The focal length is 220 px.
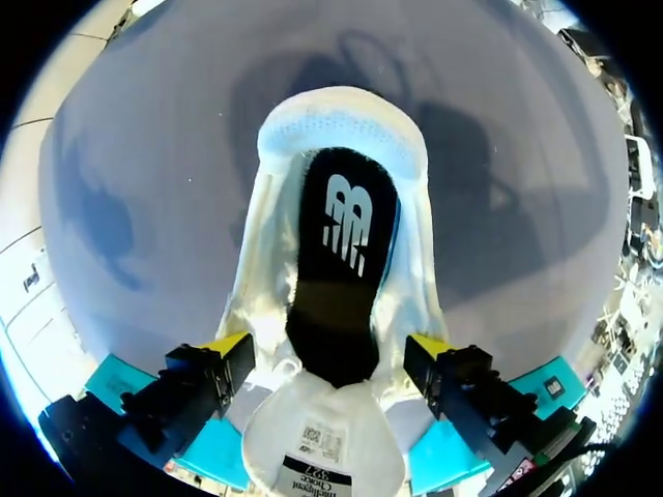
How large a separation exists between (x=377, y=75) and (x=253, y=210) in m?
0.142

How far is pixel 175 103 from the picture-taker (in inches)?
5.07

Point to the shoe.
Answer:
[342,136]

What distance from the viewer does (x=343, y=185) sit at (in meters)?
0.119

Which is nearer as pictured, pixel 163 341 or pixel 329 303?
pixel 329 303

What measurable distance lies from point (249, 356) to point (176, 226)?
15.5 cm

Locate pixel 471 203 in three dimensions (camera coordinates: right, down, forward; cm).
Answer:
(12.2, -4.3, 15.6)

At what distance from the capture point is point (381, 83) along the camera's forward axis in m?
0.126

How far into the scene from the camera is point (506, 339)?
0.698 feet

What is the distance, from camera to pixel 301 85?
12.9cm

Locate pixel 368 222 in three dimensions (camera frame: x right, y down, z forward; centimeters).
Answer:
(2.2, -1.8, 12.1)

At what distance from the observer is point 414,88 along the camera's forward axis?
0.412 ft

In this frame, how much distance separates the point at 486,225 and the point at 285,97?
201 millimetres

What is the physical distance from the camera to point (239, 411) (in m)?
0.289

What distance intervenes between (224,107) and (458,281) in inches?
10.23

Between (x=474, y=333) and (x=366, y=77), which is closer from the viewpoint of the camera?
(x=366, y=77)

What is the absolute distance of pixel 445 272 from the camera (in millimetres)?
180

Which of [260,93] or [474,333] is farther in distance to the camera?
[474,333]

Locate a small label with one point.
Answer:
[316,440]
